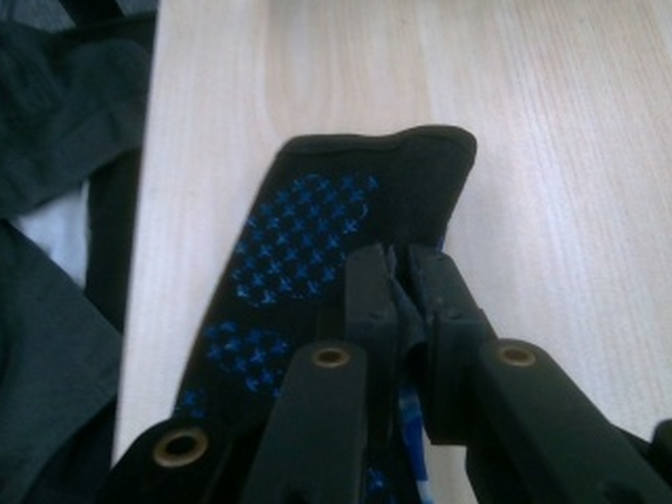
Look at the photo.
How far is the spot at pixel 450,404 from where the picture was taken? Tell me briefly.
I'd estimate 75mm.
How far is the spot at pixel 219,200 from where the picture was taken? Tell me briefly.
I'd estimate 166mm.
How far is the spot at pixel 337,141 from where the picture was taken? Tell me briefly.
I'd estimate 149mm.
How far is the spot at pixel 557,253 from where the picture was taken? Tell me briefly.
I'd estimate 137mm.
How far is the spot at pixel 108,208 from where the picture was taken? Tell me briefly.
I'd estimate 291mm.
